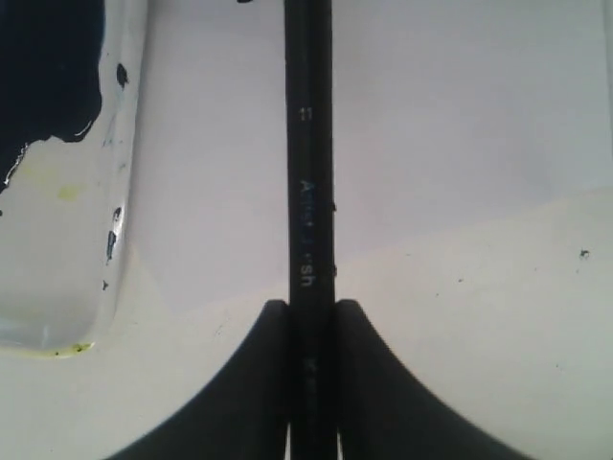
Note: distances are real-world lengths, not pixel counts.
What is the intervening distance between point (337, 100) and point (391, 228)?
63mm

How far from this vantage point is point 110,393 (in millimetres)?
237

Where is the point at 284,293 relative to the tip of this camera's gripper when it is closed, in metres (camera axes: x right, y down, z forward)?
(-0.011, 0.008, 0.103)

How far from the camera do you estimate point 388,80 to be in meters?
0.192

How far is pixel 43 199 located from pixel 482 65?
0.189 metres

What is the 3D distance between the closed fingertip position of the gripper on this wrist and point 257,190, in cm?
9.7

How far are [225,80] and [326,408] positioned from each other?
0.135m

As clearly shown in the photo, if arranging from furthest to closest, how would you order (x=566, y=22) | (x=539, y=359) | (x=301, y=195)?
1. (x=539, y=359)
2. (x=566, y=22)
3. (x=301, y=195)

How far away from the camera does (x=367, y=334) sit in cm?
9.7

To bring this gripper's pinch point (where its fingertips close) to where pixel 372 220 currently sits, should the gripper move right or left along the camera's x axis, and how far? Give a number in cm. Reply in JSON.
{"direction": "right", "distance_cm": 2.8}

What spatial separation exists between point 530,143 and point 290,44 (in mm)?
144

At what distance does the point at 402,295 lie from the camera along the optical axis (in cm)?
22.6

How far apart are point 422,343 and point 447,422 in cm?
17.6

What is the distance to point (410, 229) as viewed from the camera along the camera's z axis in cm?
21.5

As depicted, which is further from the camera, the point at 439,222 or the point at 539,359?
the point at 539,359

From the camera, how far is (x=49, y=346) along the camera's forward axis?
0.214 meters

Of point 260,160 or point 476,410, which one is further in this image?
point 476,410

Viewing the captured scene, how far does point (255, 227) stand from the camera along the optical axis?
0.211m

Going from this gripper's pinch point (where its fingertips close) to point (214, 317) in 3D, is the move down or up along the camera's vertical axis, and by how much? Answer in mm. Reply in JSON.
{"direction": "down", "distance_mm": 20}

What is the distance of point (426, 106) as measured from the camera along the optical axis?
19.6cm

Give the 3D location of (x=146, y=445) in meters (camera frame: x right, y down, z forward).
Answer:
(-0.021, 0.031, 0.062)

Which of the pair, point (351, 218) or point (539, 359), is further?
point (539, 359)

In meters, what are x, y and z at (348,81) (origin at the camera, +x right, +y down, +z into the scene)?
(0.017, -0.052, 0.192)

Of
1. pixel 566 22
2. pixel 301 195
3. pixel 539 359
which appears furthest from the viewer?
pixel 539 359

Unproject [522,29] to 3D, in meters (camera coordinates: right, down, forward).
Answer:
(0.086, -0.071, 0.188)

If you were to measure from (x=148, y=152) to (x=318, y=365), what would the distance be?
0.132 metres

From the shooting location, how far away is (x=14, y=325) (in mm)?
215
